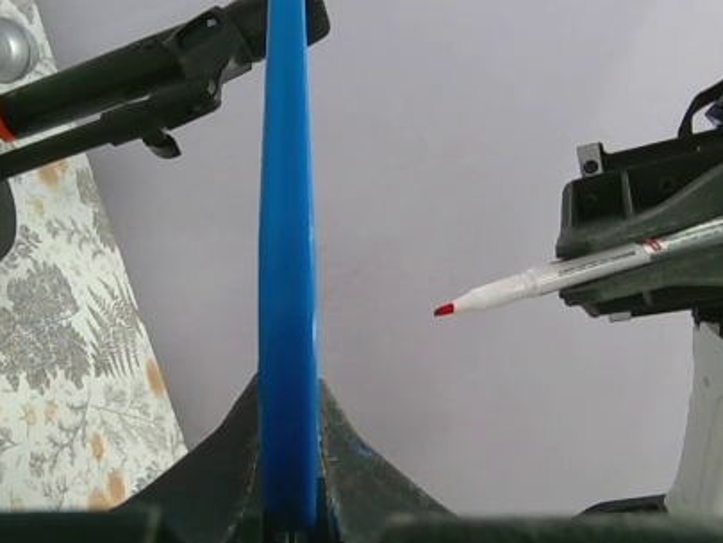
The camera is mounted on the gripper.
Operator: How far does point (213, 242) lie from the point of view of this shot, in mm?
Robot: Looks like 772mm.
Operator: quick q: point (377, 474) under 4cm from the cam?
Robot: no
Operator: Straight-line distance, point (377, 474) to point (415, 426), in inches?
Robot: I get 28.6in.
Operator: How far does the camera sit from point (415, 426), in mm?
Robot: About 798mm from the camera.
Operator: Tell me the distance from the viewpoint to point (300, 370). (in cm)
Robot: Depth: 8.6cm.
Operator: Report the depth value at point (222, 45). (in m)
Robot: The camera is 0.443m from point (222, 45).
